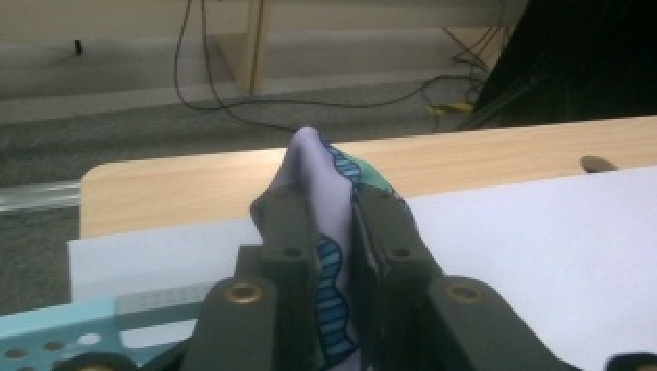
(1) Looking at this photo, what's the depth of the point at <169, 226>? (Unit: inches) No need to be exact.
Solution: I'd estimate 14 in.
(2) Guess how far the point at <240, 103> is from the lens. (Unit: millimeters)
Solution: Looks like 1582 mm.
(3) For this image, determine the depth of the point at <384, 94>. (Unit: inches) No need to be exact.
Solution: Roughly 72 in.
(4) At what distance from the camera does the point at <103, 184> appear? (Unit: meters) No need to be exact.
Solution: Approximately 0.37 m.
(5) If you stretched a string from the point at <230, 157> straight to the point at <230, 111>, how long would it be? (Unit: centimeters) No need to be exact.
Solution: About 116 cm.
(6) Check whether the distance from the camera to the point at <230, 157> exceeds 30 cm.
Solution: Yes
